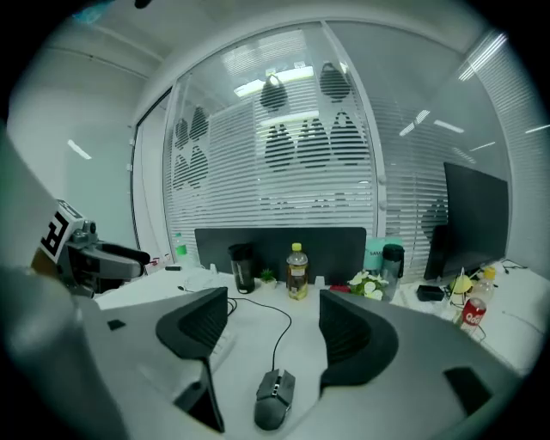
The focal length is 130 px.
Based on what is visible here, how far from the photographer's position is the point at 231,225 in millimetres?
634

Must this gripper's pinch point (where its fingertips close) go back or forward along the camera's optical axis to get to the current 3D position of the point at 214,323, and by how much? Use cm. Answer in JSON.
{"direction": "back", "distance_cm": 4.3}

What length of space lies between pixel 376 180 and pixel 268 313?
587mm

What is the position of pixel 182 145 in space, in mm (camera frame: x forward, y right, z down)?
(712, -646, -551)

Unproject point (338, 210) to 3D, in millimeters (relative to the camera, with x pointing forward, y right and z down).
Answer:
(471, 244, -52)

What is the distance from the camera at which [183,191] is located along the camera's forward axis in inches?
28.77

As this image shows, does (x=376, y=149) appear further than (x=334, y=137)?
No

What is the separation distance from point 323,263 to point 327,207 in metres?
0.214

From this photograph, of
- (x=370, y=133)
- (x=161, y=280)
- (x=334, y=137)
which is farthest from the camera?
(x=161, y=280)

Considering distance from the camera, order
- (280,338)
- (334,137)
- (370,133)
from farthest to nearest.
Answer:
(334,137), (370,133), (280,338)

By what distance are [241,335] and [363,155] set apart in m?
0.727

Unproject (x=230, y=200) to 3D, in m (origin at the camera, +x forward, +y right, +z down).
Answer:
(0.625, -0.222, -0.119)

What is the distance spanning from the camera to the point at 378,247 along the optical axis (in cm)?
38.6

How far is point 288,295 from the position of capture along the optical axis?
0.453 metres

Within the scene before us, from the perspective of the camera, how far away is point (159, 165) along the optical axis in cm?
71.4

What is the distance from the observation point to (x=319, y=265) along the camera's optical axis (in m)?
0.461

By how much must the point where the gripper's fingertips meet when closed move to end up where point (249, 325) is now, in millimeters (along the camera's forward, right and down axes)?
(214, -67, 242)

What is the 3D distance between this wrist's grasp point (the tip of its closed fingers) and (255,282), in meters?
0.495

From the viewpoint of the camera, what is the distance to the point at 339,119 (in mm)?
421

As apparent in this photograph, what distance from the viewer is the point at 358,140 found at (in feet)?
1.343

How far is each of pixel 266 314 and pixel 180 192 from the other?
34.40 inches

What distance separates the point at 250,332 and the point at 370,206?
1.893ft

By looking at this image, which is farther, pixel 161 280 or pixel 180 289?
pixel 161 280

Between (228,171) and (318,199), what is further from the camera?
(228,171)

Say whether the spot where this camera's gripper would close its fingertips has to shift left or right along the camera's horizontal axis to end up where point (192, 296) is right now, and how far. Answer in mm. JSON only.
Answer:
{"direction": "left", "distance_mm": 40}

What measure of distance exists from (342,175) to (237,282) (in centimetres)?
57.7

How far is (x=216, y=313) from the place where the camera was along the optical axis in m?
0.067
